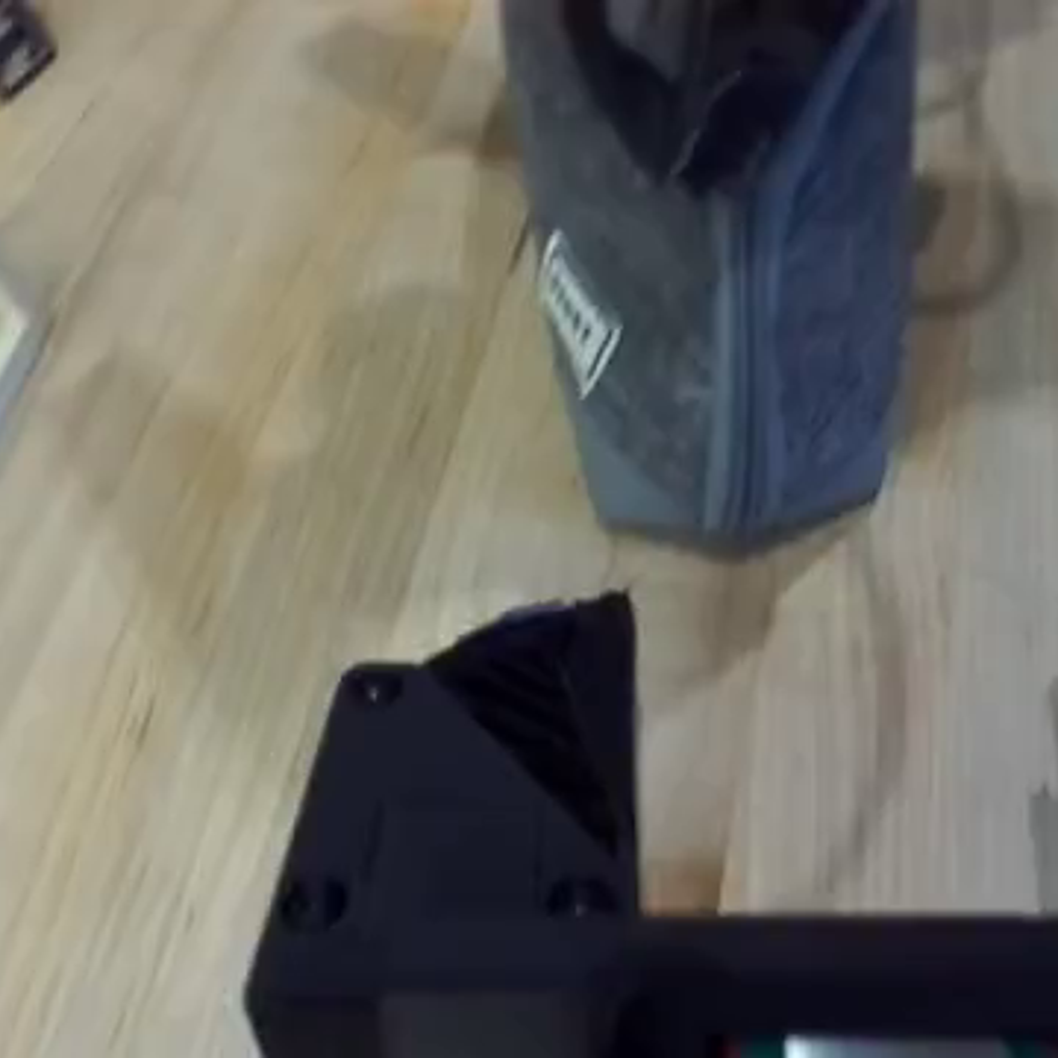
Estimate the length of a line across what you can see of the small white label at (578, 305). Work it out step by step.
Actual size ~ 3.6 cm
Edges: (553, 239), (603, 371)
Apparent size = sqrt((603 - 553)**2 + (371 - 239)**2) = 141 px
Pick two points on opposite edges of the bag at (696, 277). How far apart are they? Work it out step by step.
Actual size ~ 9.0 cm
Edges: (539, 277), (909, 277)
Apparent size = 909 - 539 = 370 px
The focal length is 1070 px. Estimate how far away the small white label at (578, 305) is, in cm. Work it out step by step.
Depth = focal length * actual size / apparent size = 1070 * 3.6 / 141 = 27.3 cm
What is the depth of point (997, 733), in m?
0.246
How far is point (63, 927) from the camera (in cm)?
24.2
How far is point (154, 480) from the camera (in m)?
0.299
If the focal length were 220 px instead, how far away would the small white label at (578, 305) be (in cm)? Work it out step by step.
Depth = focal length * actual size / apparent size = 220 * 3.6 / 141 = 5.6 cm
